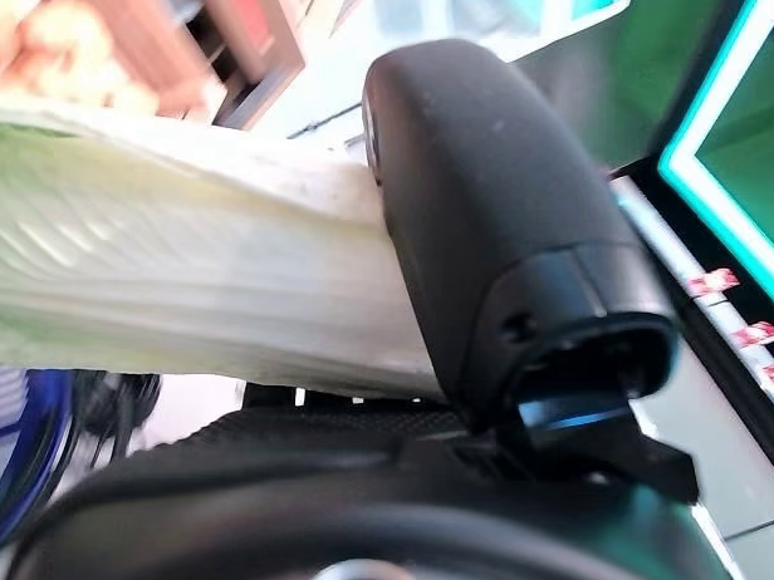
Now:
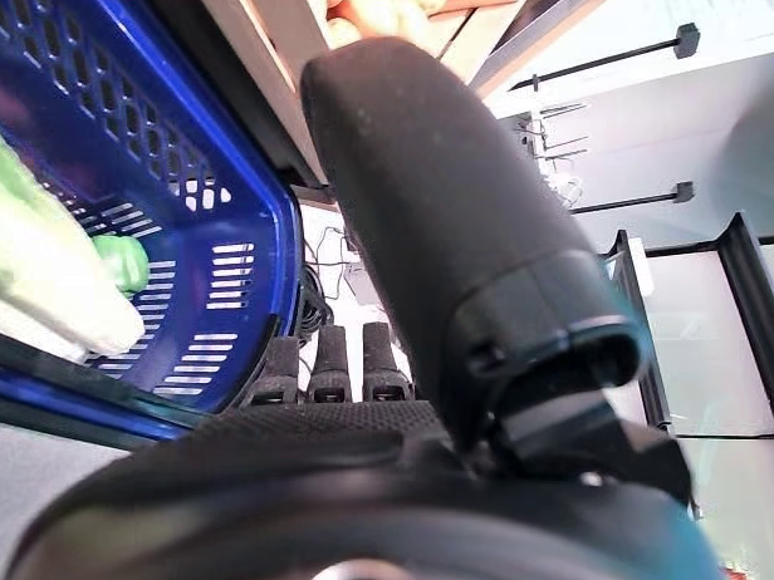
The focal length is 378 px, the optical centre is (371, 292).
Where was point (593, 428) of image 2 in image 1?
on the gripper
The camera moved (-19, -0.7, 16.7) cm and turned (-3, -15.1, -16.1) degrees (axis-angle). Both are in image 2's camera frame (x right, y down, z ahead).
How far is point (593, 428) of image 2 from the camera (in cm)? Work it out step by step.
Match in image 1: it moves with the camera, so can't triangulate
Depth by eye: about 5.4 cm
